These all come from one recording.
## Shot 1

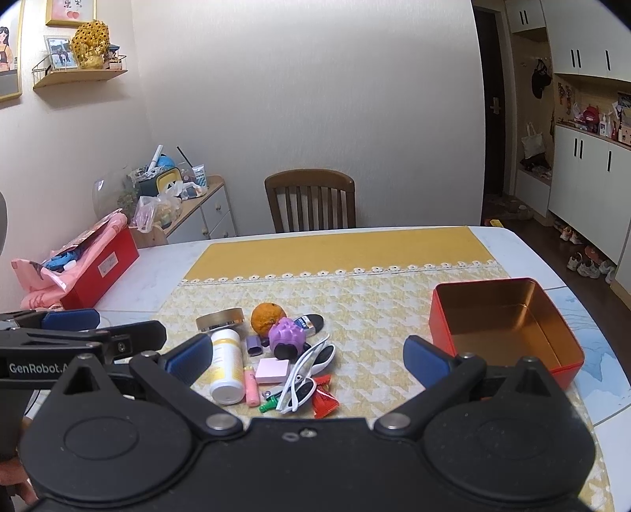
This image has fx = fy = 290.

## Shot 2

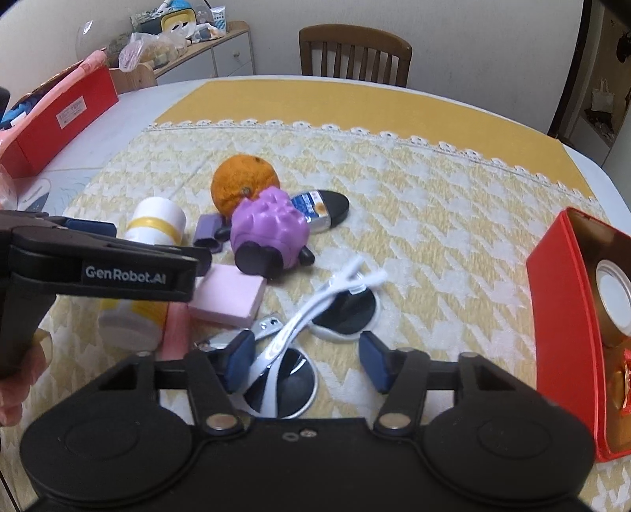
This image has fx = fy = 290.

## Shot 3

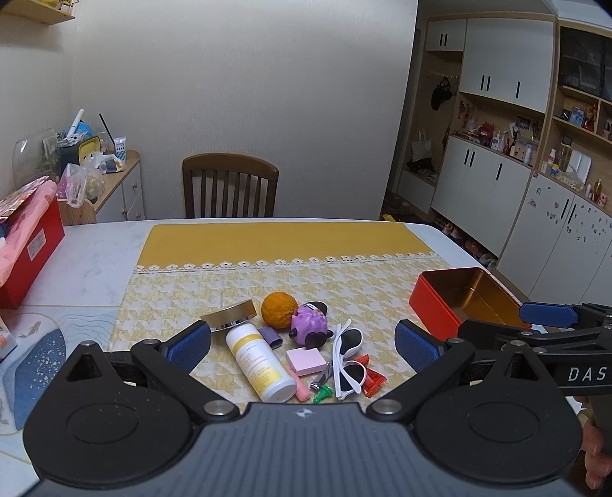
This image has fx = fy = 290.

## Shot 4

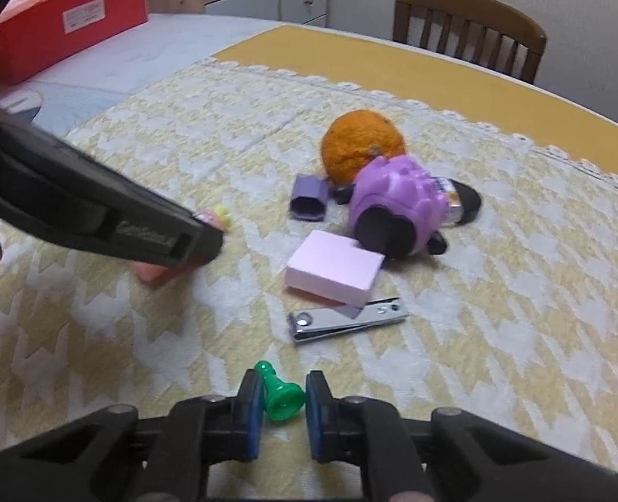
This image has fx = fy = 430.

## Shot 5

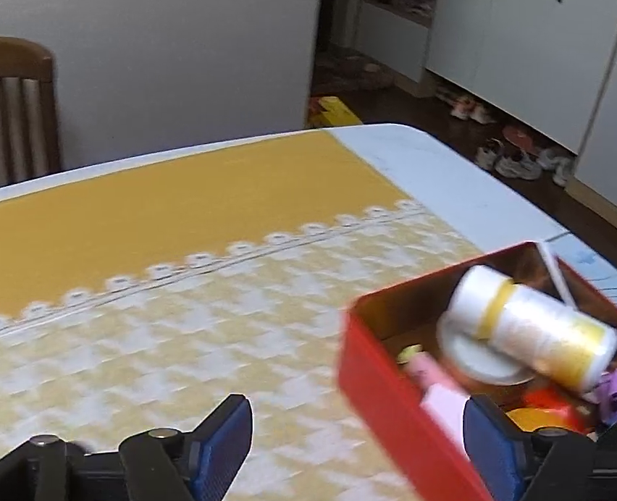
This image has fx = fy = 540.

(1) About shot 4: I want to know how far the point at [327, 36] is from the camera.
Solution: Its depth is about 21.2 inches.
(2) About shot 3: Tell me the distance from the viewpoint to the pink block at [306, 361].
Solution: Estimated at 13.9 inches.
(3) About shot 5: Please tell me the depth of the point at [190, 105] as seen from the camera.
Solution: Maybe 50.4 inches.
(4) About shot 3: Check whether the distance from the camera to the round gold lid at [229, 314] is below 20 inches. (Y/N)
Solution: Y.
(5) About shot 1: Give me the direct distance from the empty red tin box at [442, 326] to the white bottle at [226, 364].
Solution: It comes to 10.8 inches.
